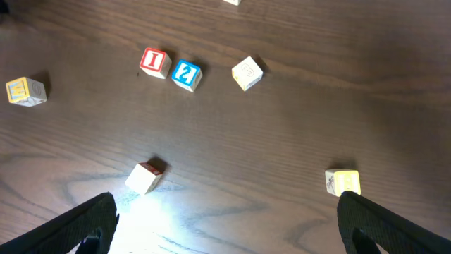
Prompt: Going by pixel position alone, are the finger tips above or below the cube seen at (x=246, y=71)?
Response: Below.

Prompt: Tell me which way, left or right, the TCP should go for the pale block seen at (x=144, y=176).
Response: left

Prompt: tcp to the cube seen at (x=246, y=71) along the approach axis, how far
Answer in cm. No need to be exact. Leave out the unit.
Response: 23

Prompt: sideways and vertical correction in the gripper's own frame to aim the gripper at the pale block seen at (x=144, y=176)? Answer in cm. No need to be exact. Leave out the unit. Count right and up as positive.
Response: -10, -11

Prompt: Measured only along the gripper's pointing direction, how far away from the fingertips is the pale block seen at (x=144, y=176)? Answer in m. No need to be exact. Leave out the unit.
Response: 0.17

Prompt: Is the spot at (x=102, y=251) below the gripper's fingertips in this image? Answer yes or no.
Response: Yes.

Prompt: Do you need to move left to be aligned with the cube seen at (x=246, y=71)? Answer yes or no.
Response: No.

